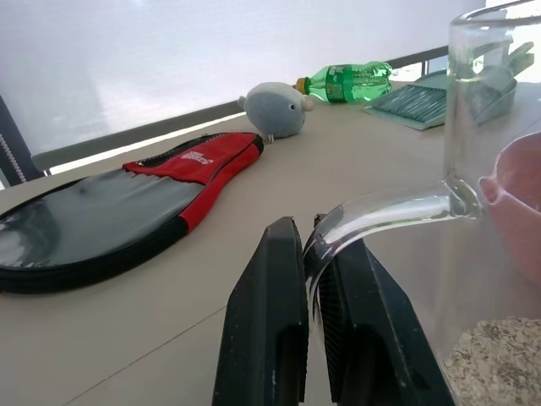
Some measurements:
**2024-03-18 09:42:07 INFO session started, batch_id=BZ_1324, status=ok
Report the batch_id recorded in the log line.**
BZ_1324

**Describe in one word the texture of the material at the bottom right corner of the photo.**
Grainy

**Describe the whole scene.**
A black gripper is closed around the handle of a clear container, with something pink and some grainy material seen at the right. Behind it on a pale table are a red, black and grey racket-shaped case, a round grey plush toy, a green bottle lying on its side and a greenish dustpan-like item. A pale screen or blind fills the background.

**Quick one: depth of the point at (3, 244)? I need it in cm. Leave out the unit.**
24.1

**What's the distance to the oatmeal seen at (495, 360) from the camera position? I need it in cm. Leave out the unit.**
12.2

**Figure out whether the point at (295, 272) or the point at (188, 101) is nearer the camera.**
point at (295, 272)

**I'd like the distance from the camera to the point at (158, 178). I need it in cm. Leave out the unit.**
32.8

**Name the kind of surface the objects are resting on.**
A light-coloured tabletop

